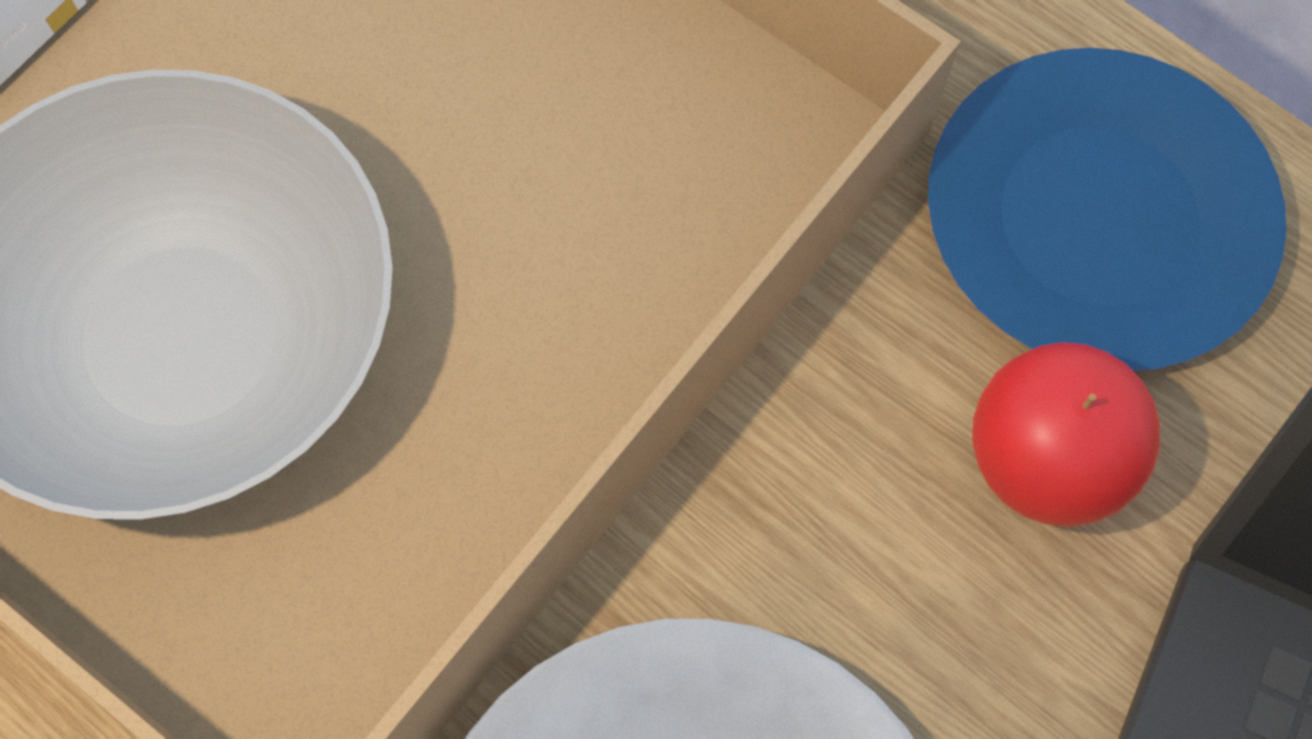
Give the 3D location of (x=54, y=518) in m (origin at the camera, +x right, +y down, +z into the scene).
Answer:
(-0.239, 0.059, 0.698)

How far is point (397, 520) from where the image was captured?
0.700 m

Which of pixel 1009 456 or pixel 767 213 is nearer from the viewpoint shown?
pixel 1009 456

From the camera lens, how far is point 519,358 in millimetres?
725

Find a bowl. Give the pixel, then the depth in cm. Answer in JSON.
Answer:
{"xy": [177, 291], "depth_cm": 72.9}

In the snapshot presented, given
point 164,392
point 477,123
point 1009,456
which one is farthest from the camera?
point 477,123

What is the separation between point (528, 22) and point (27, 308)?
0.247m

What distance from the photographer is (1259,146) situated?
752 mm

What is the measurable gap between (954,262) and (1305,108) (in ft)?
1.665

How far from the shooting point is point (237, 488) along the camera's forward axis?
2.114 feet

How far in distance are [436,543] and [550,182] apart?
16.5 centimetres

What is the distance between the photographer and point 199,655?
680 millimetres

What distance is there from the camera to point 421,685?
0.605 m

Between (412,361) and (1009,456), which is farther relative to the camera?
(412,361)

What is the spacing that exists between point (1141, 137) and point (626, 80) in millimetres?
227

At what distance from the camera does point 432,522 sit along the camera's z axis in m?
0.700

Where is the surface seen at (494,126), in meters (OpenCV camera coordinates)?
(-0.070, -0.106, 0.763)

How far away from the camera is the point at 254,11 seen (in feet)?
2.565
